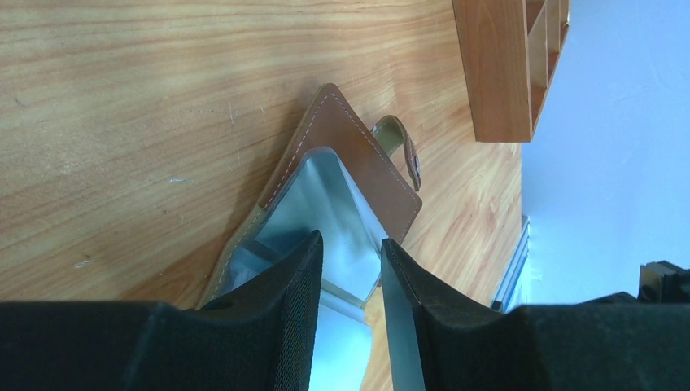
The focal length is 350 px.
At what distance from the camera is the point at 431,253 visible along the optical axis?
277 mm

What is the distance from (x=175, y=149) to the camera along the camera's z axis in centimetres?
10.7

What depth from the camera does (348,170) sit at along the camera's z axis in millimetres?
163

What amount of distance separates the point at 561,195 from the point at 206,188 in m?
0.602

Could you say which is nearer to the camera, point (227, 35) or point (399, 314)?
point (399, 314)

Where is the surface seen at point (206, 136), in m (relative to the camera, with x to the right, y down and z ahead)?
(-0.048, -0.021, 0.115)

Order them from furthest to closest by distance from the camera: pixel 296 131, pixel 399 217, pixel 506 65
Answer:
pixel 506 65 > pixel 399 217 > pixel 296 131

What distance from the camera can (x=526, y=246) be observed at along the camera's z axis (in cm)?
61.6

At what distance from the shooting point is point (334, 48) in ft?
0.532

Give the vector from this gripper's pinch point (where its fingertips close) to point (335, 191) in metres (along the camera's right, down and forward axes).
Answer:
(-0.006, -0.022, -0.003)

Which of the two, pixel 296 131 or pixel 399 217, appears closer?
pixel 296 131

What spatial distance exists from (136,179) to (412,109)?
0.567 ft

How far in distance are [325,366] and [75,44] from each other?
146 millimetres

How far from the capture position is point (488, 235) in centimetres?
40.7

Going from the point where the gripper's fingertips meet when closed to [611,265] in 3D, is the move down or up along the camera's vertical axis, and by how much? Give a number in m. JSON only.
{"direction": "down", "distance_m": 0.092}

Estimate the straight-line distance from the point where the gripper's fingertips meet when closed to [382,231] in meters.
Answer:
0.039

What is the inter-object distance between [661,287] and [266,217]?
0.150m

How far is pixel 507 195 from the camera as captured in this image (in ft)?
1.527

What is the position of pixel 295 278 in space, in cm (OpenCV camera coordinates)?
(-1.5, 2.2, 9.6)

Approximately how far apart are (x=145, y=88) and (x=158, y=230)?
4.1cm

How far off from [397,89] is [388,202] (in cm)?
7.1

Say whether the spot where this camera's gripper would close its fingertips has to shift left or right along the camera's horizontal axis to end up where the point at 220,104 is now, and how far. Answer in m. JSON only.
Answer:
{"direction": "left", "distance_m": 0.043}

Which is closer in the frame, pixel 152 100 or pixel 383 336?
pixel 152 100

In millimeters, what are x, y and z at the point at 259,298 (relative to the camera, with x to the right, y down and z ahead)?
(-21, 23, 81)

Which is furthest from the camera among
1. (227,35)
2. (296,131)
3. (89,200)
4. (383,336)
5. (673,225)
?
(673,225)

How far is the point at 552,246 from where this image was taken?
624 mm

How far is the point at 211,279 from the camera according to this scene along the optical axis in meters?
0.121
